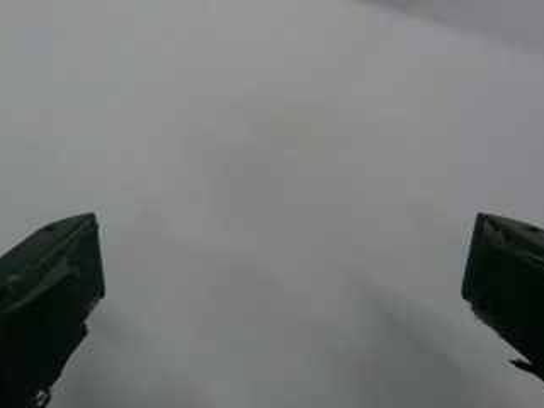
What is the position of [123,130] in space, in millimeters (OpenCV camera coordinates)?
(-67, -33, 162)

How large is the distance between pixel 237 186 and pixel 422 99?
9.3 cm

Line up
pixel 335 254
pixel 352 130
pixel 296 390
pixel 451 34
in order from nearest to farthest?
pixel 296 390
pixel 335 254
pixel 352 130
pixel 451 34

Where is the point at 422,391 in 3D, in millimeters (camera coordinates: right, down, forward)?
(45, 56, 112)

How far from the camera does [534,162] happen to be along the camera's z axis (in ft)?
0.499

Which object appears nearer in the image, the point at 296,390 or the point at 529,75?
the point at 296,390

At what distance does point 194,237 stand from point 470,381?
10.0cm

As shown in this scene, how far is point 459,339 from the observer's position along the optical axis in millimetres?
120

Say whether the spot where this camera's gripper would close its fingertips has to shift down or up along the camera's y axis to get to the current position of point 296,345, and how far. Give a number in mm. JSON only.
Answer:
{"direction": "down", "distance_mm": 39}

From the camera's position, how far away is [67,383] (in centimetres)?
11.3

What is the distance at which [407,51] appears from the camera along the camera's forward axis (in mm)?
184

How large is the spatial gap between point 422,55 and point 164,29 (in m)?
0.133

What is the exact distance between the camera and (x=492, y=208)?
14.2 centimetres

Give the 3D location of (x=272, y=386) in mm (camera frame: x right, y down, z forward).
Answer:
(0, 56, 113)

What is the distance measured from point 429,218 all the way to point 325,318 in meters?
0.055

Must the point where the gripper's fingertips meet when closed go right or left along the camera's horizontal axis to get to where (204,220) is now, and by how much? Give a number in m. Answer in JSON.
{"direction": "left", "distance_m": 0.028}

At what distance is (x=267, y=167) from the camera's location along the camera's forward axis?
0.498 ft

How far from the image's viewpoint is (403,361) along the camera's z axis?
116mm

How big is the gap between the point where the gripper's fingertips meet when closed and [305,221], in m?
0.029

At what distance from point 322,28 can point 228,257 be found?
5.24 inches

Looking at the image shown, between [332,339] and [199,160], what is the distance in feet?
0.283

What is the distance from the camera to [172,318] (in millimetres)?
123

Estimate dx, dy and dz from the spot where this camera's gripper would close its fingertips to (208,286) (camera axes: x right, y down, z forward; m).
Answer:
(-0.024, 0.022, 0.015)

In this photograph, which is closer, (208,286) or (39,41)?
(208,286)

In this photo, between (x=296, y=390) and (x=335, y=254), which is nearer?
(x=296, y=390)

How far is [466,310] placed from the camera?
4.87 inches

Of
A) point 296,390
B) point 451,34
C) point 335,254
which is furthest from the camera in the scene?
point 451,34
